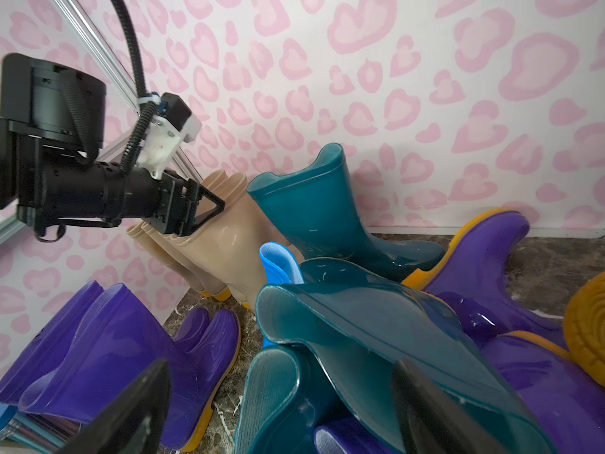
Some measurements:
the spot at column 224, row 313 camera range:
0.552 meters
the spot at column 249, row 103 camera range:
0.551 meters
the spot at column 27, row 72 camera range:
0.183 meters
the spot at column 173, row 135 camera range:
0.282 meters
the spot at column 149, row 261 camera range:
0.715 meters
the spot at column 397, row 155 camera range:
0.499 meters
